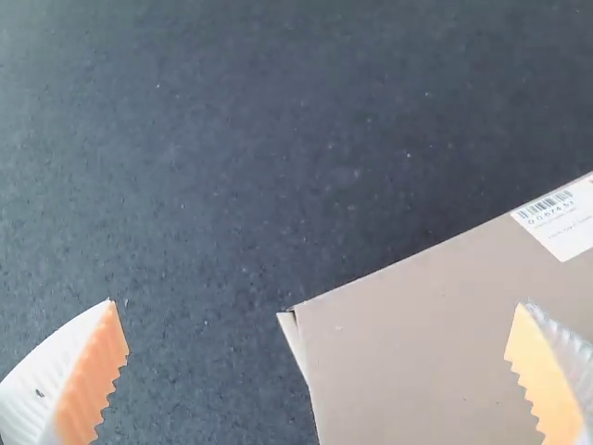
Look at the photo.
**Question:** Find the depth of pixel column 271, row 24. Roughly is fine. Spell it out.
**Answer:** Three hundred thirty-one millimetres

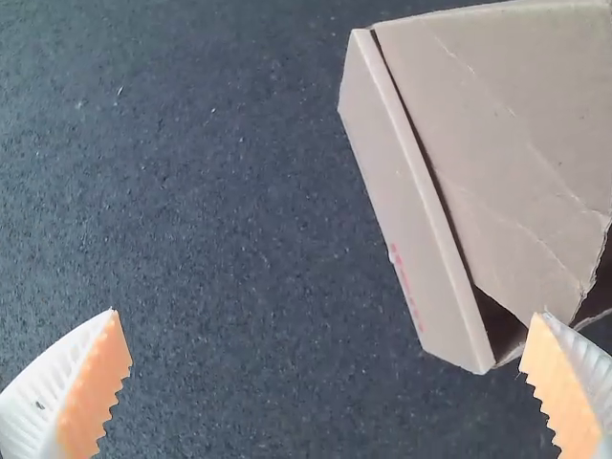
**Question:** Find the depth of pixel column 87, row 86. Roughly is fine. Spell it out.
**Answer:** Two hundred fifty-four millimetres

